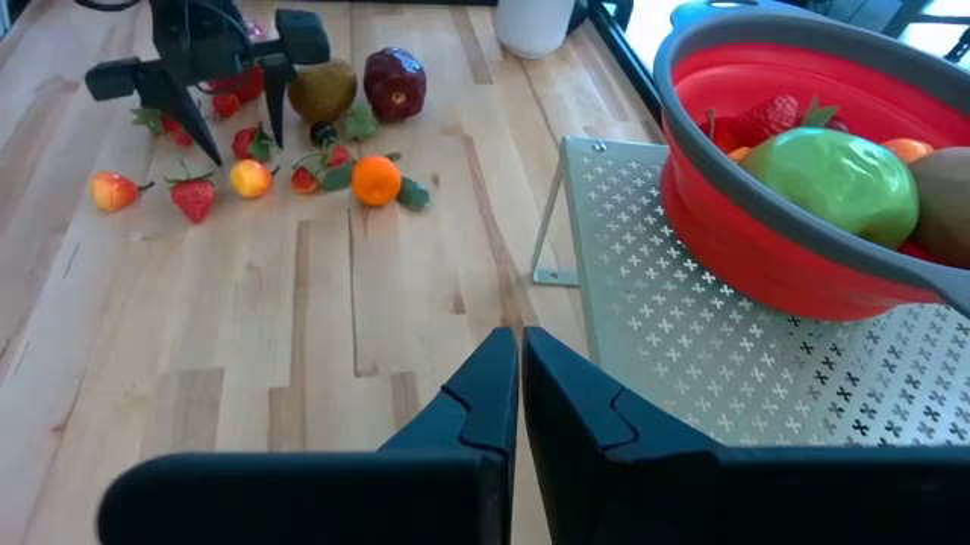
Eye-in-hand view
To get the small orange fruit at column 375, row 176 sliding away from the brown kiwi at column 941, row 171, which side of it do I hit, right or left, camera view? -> right
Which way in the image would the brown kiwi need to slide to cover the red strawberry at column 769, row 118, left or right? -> left
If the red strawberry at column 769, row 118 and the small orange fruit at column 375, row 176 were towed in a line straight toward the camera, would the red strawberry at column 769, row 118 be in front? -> yes
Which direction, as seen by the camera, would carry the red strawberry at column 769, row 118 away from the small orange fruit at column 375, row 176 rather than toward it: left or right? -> right
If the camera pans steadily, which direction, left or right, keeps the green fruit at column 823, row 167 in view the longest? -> right
